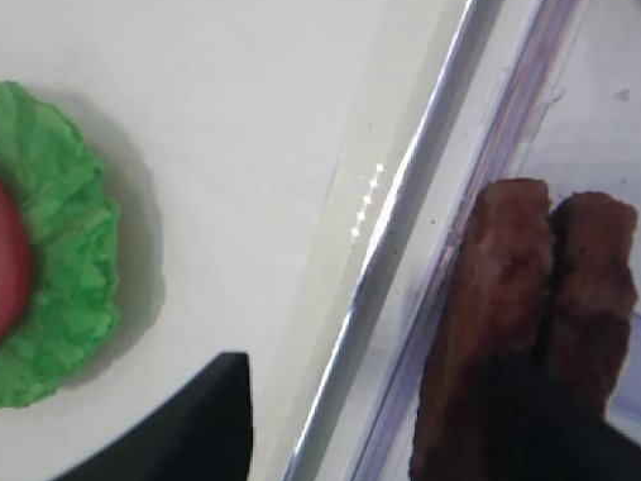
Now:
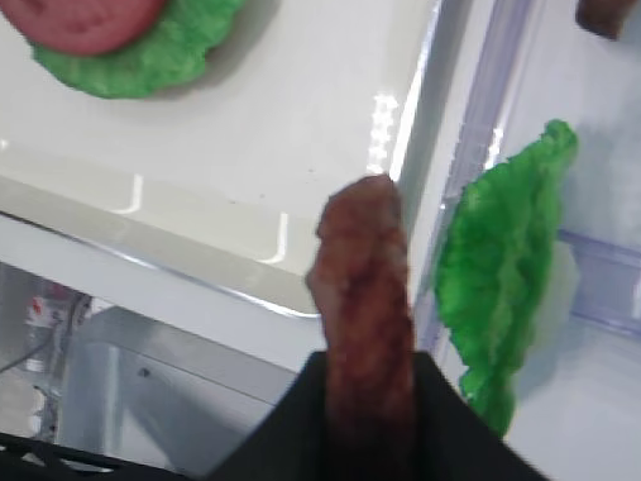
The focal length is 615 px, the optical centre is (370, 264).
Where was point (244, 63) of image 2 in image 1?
[103, 371]
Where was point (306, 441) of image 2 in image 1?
on the gripper
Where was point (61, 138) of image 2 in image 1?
out of view
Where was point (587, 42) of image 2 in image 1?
hidden
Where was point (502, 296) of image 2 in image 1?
out of view
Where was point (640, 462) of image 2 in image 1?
out of view
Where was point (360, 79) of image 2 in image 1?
hidden
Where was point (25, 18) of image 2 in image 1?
out of view
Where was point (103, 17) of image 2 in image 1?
out of view
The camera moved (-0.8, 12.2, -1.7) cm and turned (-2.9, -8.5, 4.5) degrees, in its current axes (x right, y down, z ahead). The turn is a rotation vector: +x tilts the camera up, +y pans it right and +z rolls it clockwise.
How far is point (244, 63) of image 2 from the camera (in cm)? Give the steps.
Same point in image 1: (103, 371)
Lens distortion: small
Corrected for the turn = (103, 371) rotated by (2.9, 8.5, -4.5) degrees = (214, 351)
Disparity in y = 351 − 63 = 288 px
Pixels from centre = 351 − 264 = 87 px
Depth = (focal length × move down − pixels from centre × move ahead) / disparity = (615 × 12.2 − 87 × (-1.7)) / 288 = (7503 − (-147.9)) / 288 = 7650.9 / 288 = 26.6 cm
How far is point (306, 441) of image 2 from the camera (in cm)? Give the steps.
Same point in image 1: it moves with the camera, so can't triangulate
Depth ≈ 8.4 cm
